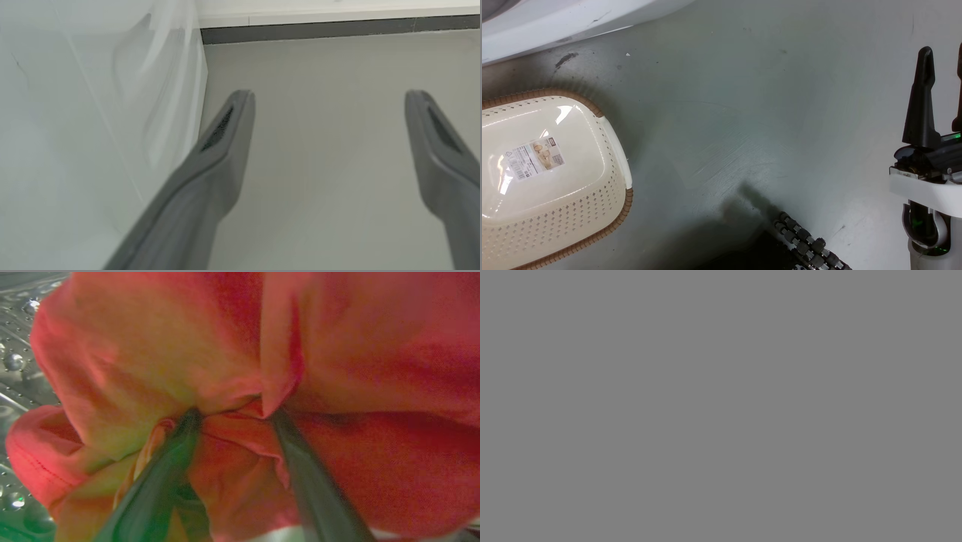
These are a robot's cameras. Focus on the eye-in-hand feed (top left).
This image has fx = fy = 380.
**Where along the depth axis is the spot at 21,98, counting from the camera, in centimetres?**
About 24.0 cm

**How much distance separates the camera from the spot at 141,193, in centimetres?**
About 41.1 cm

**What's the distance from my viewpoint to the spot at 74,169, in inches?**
About 11.4 in

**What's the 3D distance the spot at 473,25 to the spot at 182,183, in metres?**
About 0.998 m

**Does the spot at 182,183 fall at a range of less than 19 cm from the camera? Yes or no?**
Yes

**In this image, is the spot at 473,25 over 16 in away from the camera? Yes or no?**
Yes

